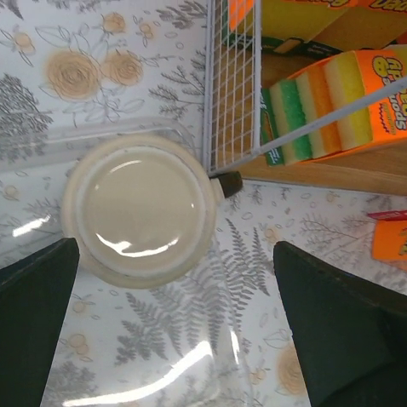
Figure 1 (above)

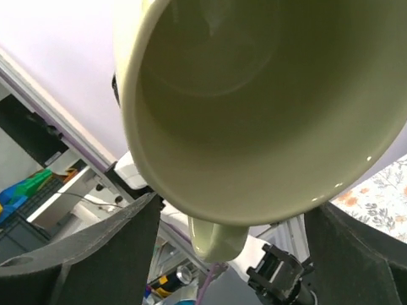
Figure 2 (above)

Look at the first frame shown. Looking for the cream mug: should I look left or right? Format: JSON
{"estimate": "left"}

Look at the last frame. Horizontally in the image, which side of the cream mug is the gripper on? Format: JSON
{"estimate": "left"}

